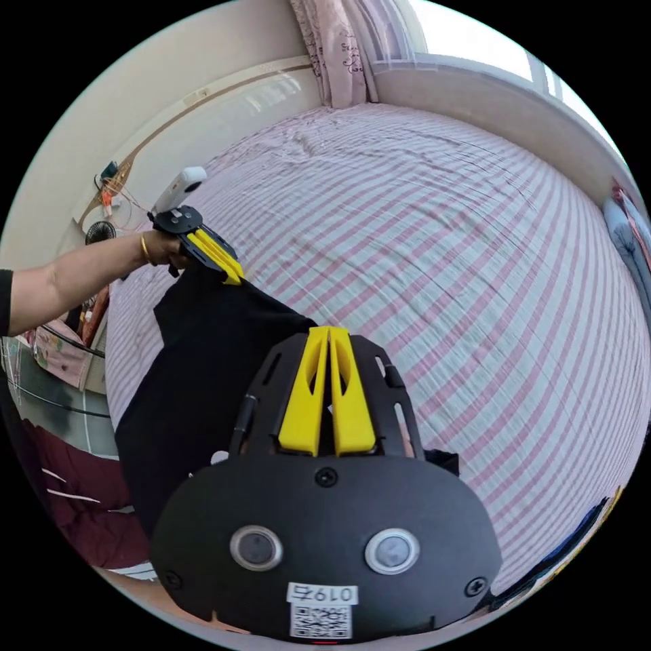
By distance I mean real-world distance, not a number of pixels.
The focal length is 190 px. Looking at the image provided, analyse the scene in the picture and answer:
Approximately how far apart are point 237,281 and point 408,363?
0.283 metres

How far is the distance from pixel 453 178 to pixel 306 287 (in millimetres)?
384

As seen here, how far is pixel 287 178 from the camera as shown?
1.328 feet

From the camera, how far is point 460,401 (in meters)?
0.154

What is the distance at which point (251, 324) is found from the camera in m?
0.251

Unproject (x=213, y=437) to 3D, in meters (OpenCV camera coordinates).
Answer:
(-0.151, 0.142, 0.204)

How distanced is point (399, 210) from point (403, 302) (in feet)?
0.574

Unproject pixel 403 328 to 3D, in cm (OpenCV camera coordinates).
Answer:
(8.3, -0.2, 19.6)

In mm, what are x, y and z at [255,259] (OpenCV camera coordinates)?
(-127, -128, 316)

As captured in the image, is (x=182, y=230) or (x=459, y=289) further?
(x=182, y=230)

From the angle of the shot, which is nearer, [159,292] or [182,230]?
[182,230]

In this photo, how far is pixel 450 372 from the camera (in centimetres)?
16.6

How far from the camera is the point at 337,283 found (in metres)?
0.245

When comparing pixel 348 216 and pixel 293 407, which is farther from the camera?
pixel 348 216

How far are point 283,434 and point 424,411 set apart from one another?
0.508ft

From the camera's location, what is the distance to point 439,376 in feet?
0.552

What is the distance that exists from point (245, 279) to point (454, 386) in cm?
34.1

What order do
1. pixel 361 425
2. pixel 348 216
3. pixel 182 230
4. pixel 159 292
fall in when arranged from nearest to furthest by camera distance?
pixel 361 425 → pixel 182 230 → pixel 348 216 → pixel 159 292

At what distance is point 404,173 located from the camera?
0.300m

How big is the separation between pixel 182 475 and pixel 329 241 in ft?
1.449

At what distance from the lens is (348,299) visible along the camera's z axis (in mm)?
230

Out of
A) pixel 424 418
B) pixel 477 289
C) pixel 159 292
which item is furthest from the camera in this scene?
pixel 159 292

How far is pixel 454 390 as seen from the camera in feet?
0.522
